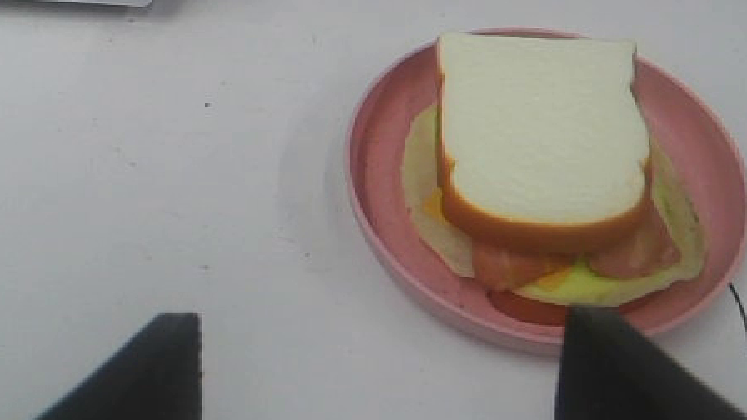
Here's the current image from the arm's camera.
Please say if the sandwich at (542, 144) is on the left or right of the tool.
right
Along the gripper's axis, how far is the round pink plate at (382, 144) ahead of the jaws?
31.9 centimeters
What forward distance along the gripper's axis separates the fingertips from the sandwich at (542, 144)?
27.6 centimeters
